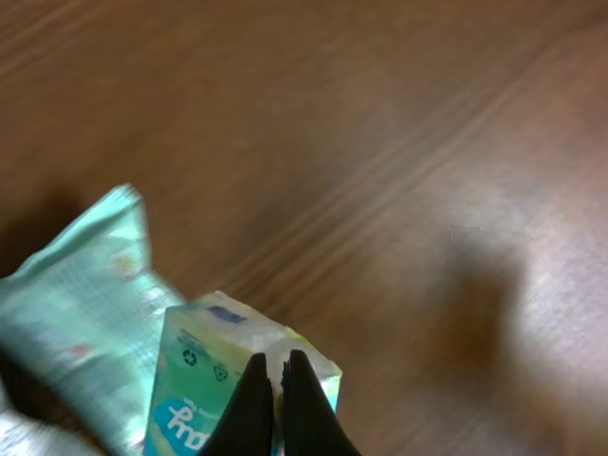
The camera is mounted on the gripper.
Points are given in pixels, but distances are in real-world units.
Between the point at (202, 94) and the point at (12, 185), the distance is 9.9 cm.
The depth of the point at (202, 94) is 20.8 cm.
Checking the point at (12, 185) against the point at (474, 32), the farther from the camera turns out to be the point at (474, 32).
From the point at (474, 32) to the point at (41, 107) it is 24.6 cm.
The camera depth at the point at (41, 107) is 18.5 cm.
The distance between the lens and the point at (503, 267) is 26.5 cm.
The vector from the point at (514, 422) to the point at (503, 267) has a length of 10.0 cm.
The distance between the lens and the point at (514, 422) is 26.9 cm.
